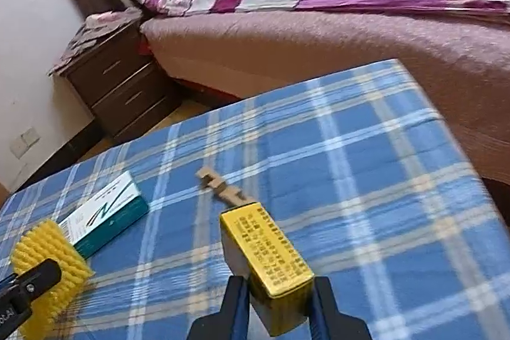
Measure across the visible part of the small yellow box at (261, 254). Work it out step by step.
Actual size ≈ 4.7 cm
Opposite edges: (234, 208), (302, 323)
Size in the image = √((302 − 234)² + (323 − 208)²) = 134 px
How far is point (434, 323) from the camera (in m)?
0.154
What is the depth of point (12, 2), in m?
1.269
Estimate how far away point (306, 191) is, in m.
0.244
